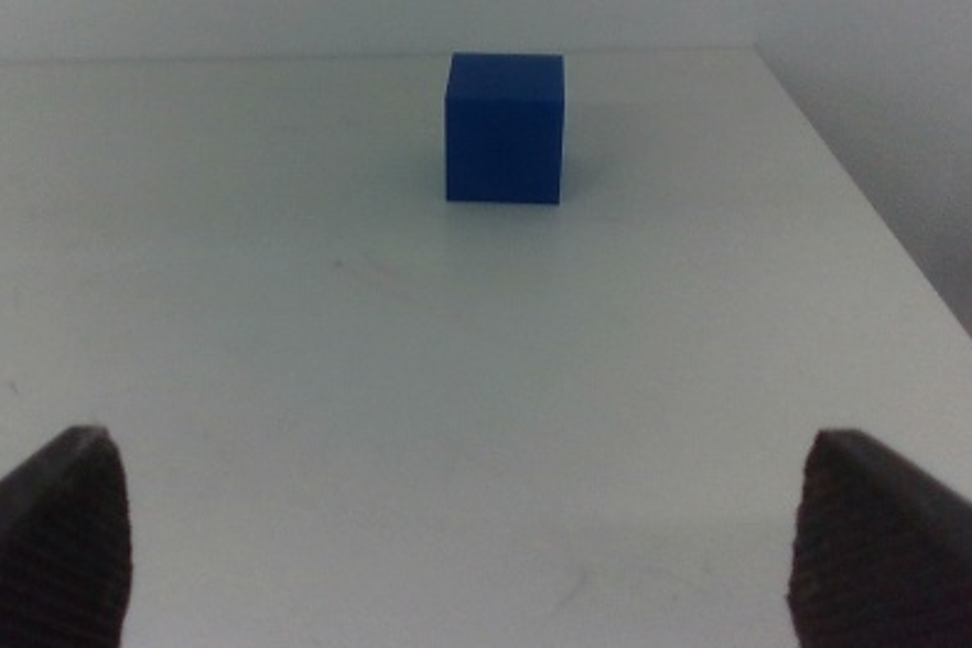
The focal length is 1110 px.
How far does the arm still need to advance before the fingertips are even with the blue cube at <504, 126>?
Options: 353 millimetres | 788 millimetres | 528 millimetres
353 millimetres
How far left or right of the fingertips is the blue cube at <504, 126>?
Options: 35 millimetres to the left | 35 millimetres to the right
35 millimetres to the right
